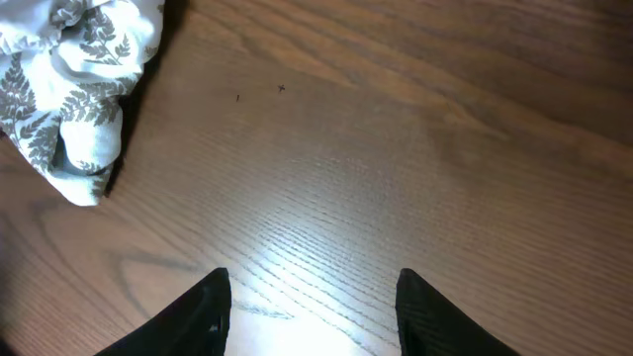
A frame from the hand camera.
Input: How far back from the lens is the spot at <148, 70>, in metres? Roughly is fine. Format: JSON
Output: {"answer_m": 0.28}
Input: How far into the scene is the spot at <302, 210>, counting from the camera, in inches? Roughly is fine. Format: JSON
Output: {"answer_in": 10}
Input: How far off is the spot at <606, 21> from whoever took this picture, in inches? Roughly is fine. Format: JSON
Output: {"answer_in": 7}
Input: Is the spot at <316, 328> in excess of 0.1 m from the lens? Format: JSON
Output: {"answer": true}
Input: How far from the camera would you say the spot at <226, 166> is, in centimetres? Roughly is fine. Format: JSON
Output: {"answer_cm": 26}
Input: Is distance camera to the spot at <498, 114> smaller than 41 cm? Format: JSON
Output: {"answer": true}
